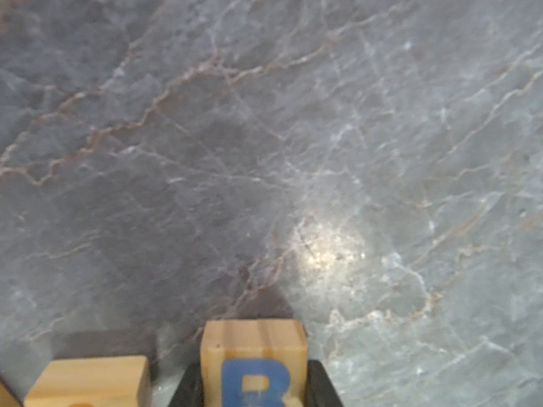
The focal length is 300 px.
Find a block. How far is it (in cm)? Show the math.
Location: (252, 352)
Edge pixels: (203, 382), (305, 382)
Span in pixels = 305 − 203 = 102 px
Actual span ≈ 2.8 cm
Depth = focal length × actual span / span in pixels = 300 × 2.8 / 102 = 8.2 cm
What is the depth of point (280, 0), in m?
0.069
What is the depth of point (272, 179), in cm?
8.2
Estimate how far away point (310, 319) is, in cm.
9.7
